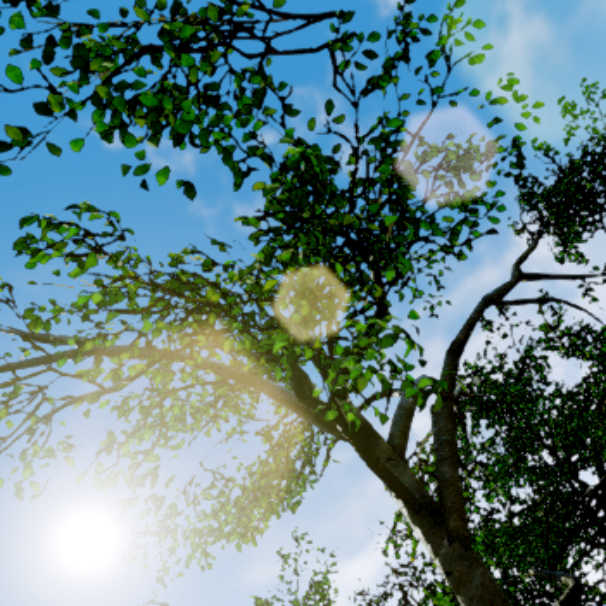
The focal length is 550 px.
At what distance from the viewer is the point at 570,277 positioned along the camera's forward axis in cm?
889

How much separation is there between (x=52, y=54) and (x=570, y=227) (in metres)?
9.54

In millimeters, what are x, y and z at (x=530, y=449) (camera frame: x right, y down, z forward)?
(8367, 5213, 19865)

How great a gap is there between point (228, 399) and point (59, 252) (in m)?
5.16

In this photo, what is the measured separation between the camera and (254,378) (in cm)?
752

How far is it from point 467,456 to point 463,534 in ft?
11.6

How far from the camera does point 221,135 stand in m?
3.82

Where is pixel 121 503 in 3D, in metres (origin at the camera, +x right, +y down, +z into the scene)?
(-1.56, 1.74, 5.44)

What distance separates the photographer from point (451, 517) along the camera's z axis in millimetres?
5397

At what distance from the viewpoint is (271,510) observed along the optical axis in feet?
29.3

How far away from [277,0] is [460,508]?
15.7 ft

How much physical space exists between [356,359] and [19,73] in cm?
278

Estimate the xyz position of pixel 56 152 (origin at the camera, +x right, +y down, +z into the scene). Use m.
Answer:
(-1.47, -0.94, 3.49)

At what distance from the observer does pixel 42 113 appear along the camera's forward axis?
3.33m

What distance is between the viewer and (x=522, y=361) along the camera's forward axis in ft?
52.7

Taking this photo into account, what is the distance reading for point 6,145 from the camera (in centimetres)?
307

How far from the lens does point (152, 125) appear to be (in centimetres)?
296
